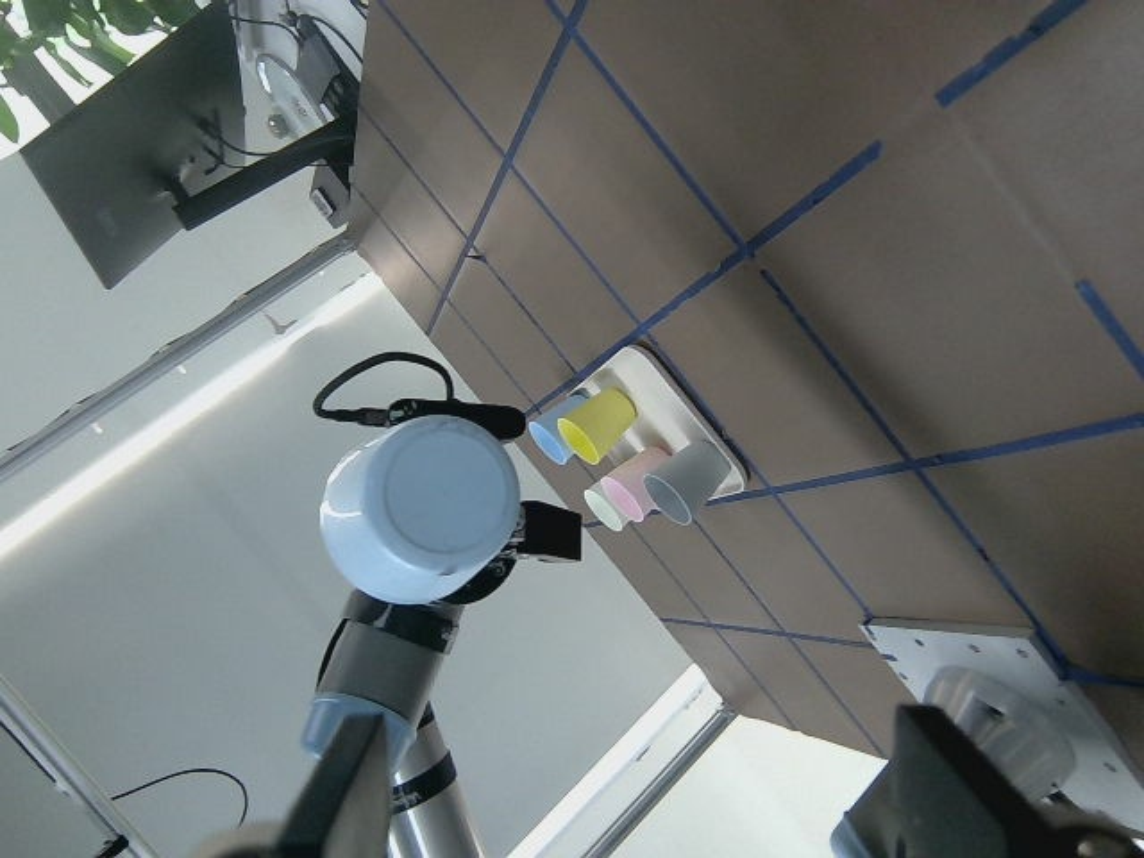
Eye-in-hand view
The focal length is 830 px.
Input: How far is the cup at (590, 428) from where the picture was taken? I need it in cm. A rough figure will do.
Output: about 105 cm
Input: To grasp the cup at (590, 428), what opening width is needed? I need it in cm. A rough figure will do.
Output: about 6 cm
